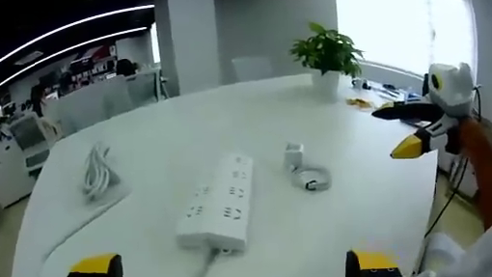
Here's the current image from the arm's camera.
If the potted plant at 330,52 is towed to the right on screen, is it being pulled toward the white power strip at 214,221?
No.
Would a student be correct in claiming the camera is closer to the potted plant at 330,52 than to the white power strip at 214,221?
No.
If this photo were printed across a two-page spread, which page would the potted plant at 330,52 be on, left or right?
Right.
